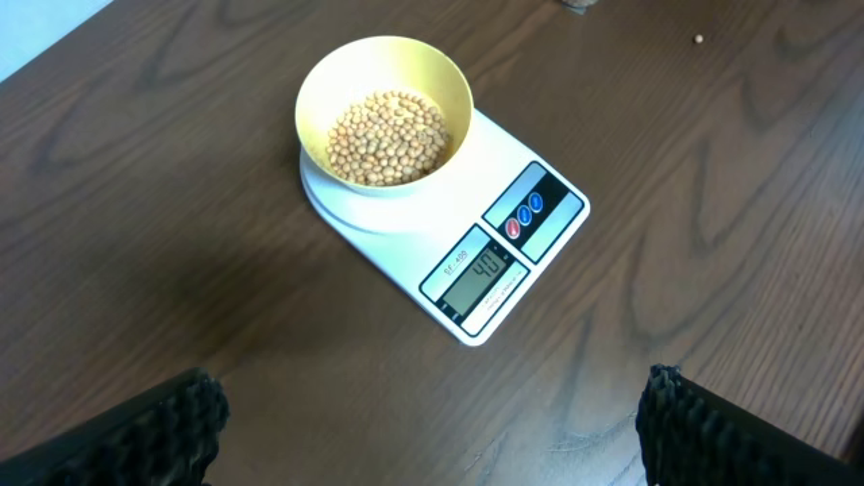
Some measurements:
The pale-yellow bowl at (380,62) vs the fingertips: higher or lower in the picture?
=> The pale-yellow bowl at (380,62) is higher in the picture.
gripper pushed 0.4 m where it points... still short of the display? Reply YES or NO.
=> NO
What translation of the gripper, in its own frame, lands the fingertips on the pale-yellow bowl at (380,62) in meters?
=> The pale-yellow bowl is 0.041 m to the left, 0.050 m up and 0.280 m forward.
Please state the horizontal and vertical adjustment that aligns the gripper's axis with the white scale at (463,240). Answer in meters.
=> To line the gripper up with the white scale at (463,240) in its own frame, it should move 0.022 m to the right and 0.071 m down.
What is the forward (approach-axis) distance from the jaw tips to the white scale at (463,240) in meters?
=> That'd be 0.226 m.
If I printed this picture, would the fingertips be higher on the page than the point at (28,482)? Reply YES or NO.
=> YES.
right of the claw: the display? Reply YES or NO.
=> YES
